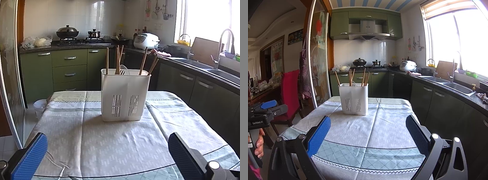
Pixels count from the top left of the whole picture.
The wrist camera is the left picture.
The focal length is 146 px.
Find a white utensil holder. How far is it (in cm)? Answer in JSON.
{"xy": [125, 97], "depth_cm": 43.1}
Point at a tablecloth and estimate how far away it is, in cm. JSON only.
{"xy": [113, 152], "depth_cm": 34.2}
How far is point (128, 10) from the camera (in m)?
2.272
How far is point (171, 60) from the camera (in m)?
1.184
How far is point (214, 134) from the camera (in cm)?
40.0
